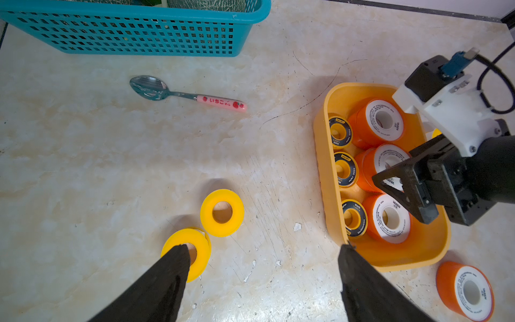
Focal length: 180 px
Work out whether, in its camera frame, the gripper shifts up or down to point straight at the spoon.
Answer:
up
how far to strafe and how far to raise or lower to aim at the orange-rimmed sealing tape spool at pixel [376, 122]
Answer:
right 7 inches; up 0 inches
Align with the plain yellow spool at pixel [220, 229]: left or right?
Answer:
left
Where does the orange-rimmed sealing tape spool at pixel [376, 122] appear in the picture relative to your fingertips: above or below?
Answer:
above
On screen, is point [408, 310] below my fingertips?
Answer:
yes
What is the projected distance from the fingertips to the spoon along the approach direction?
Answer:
about 9 inches
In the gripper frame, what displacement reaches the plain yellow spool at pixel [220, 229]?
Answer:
left 2 inches; down 4 inches; forward 4 inches
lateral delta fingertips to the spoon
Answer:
left 6 inches
